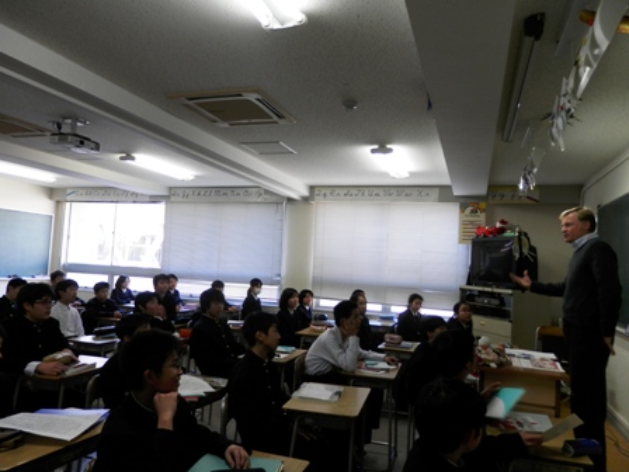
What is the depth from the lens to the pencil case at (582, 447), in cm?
204.8
